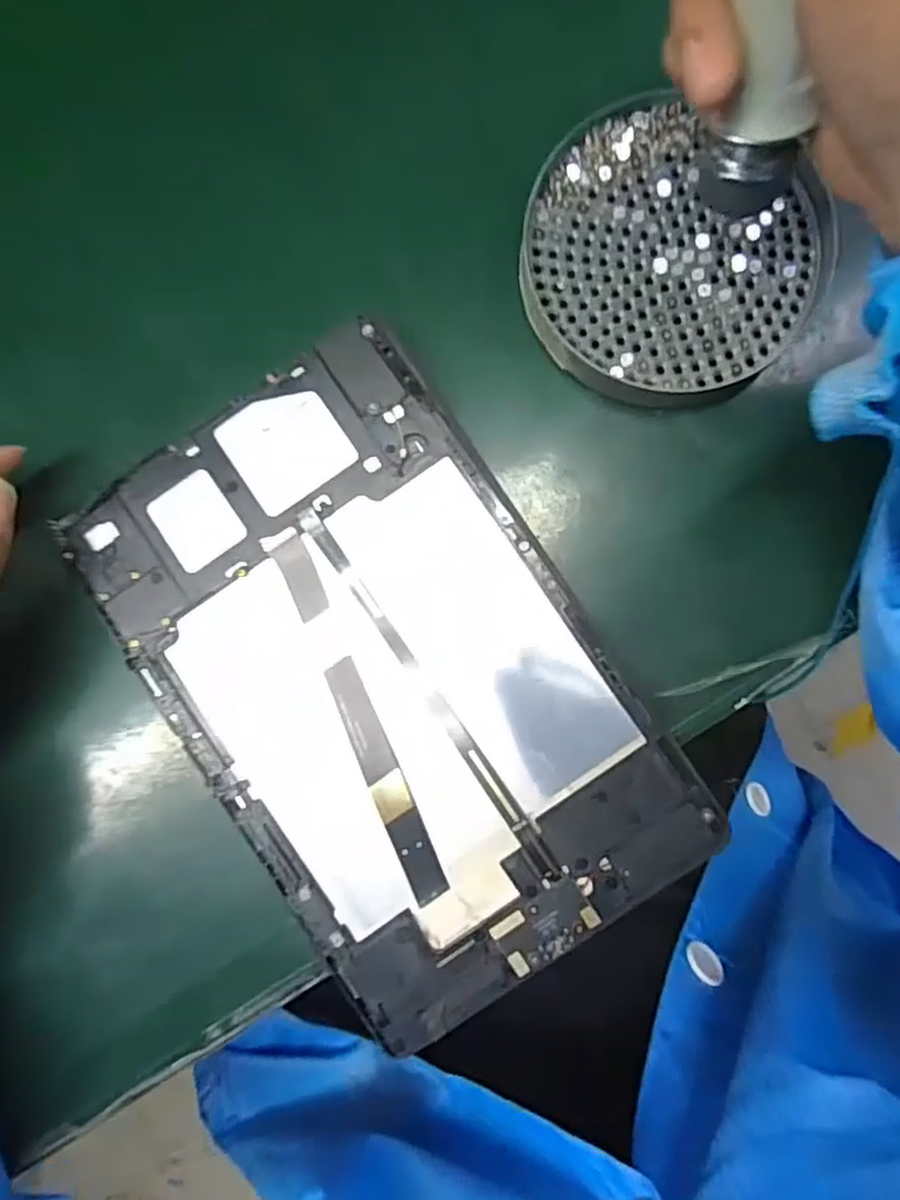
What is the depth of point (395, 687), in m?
0.272
